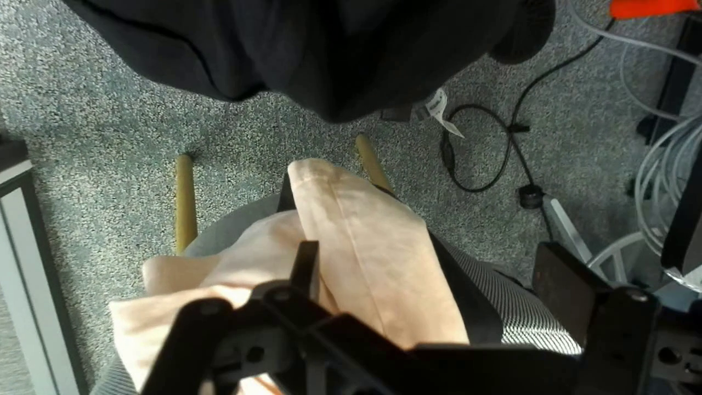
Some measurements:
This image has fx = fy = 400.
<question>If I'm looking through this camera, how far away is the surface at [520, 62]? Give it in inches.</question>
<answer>Approximately 41.9 inches.</answer>
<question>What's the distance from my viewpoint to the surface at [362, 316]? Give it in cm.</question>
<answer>Approximately 19.1 centimetres.</answer>
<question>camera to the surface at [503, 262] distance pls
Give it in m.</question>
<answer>Approximately 1.265 metres.</answer>
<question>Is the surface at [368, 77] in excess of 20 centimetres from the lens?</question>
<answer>No.</answer>
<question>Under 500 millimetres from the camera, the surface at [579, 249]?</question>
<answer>No.</answer>
